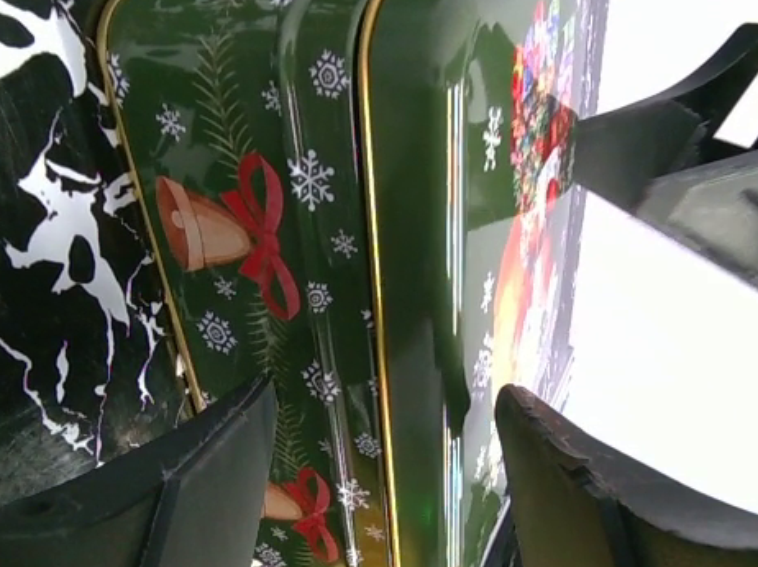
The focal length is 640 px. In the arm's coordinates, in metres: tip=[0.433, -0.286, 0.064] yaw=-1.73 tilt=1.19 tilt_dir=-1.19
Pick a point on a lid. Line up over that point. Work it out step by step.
Lid: pixel (470, 76)
Spot straight below the gripper: (386, 398)
Error right in the picture ≈ -0.015 m (as if seen from straight overhead; perspective puts the point's pixel right of the landing spot)
Error up in the picture ≈ 0.070 m
Picture right, in the arm's axes = (cos(yaw), sin(yaw)) = (cos(-1.73), sin(-1.73)) = (-0.159, -0.987)
Picture up, in the arm's axes = (-sin(yaw), cos(yaw)) = (0.987, -0.159)
Move = error right × picture right + error up × picture up = -0.015 × (-0.159, -0.987) + 0.070 × (0.987, -0.159) = (0.071, 0.004) m
Target = tip + move = (0.433, -0.286) + (0.071, 0.004) = (0.504, -0.282) m
Length of the move = √(0.071² + 0.004²) = 0.071 m
Lined up to begin with (within 0.02 m)? 0.071 ≥ 0.02, so no
